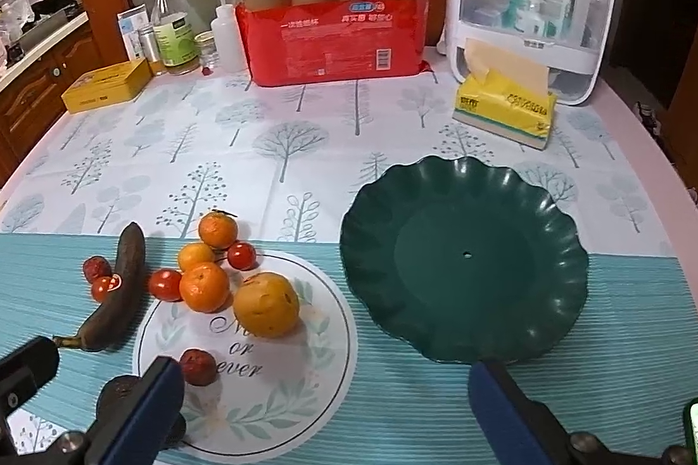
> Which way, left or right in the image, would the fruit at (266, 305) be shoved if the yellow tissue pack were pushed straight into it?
left
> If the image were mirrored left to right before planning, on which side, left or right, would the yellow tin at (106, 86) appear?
right
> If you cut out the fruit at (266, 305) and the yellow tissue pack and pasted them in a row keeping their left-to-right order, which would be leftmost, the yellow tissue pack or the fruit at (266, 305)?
the fruit
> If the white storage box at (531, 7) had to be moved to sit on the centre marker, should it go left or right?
left
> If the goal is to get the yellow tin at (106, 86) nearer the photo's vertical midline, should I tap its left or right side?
left
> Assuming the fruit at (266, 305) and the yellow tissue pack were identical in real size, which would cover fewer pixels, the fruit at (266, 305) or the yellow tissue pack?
the yellow tissue pack
